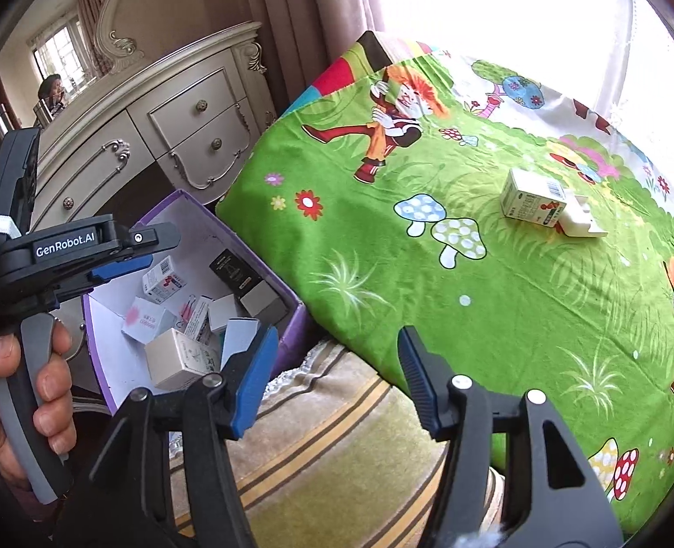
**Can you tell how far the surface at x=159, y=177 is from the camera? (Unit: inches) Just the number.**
19.0

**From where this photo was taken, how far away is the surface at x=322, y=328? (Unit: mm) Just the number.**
241

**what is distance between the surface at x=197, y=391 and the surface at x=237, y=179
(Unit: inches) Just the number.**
11.2

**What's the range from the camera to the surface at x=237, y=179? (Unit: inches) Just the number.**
11.6

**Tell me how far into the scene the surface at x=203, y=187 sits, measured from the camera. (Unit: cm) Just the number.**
58.0

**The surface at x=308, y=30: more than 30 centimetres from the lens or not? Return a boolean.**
True

